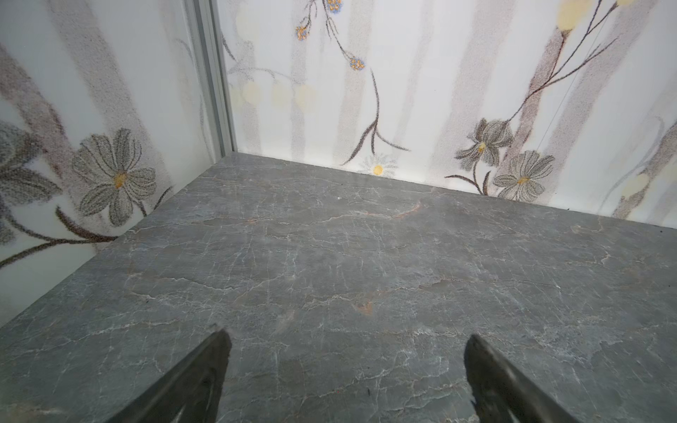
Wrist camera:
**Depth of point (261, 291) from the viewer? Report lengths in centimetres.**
22.5

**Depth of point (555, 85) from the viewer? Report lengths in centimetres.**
38.2

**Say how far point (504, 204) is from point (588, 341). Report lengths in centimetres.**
22.0

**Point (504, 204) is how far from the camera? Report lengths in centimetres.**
39.9

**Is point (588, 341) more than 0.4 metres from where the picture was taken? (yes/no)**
no

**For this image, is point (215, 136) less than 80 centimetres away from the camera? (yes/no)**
yes

